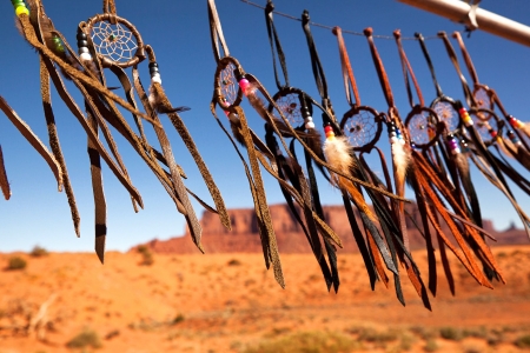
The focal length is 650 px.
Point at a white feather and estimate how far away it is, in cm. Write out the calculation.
Location: (401, 161)
Edge pixels: (397, 141), (401, 184)
Span in pixels = √((401 - 397)² + (184 - 141)²) = 43 px
Physical span ≈ 5.6 cm
Distance from the camera = focal length × physical span / span in pixels = 650 × 5.6 / 43 = 84.7 cm
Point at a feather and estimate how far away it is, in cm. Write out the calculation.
Location: (344, 166)
Edge pixels: (326, 126), (372, 220)
Span in pixels = √((372 - 326)² + (220 - 126)²) = 105 px
Physical span ≈ 12.4 cm
Distance from the camera = focal length × physical span / span in pixels = 650 × 12.4 / 105 = 76.8 cm
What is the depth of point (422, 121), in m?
0.973
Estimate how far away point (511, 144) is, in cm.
109.1
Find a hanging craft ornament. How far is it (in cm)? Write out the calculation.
Location: (346, 185)
Edge pixels: (304, 11), (398, 295)
Span in pixels = √((398 - 304)² + (295 - 11)²) = 299 px
Physical span ≈ 34.6 cm
Distance from the camera = focal length × physical span / span in pixels = 650 × 34.6 / 299 = 75.2 cm
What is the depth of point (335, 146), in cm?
77.6
